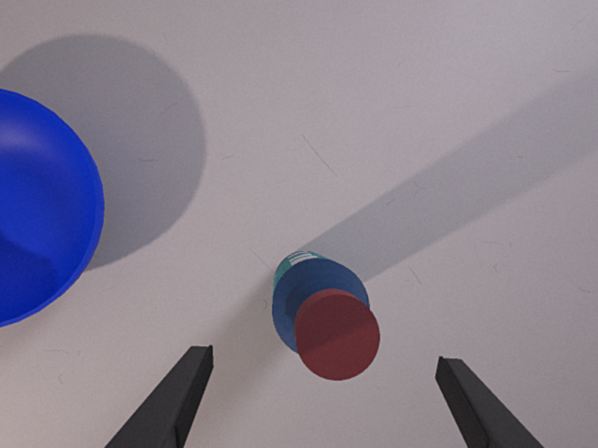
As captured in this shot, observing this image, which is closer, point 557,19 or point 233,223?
point 233,223

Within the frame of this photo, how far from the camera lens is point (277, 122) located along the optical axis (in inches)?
10.80

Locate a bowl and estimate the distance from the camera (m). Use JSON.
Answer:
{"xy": [43, 207], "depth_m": 0.257}

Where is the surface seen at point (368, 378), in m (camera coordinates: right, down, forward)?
(0.055, 0.122, 0.272)

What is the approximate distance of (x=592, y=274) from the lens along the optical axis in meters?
0.287

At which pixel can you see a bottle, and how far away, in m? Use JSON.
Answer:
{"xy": [325, 316], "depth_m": 0.121}

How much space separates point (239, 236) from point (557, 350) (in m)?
0.275

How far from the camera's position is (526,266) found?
283 mm

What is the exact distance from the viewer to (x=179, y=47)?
0.891 ft

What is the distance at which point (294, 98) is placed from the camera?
27.6cm

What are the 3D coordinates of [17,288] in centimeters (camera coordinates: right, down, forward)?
(-20.0, 4.6, 24.5)

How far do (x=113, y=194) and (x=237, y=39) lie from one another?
0.156 meters

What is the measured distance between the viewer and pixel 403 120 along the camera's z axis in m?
0.281

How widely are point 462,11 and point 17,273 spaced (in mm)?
405

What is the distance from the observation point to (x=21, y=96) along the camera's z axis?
221 millimetres

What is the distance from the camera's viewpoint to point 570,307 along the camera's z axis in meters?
0.284

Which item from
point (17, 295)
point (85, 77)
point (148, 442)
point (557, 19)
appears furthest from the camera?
point (557, 19)

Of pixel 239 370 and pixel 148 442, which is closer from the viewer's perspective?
pixel 148 442

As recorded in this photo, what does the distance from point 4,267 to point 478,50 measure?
407 millimetres
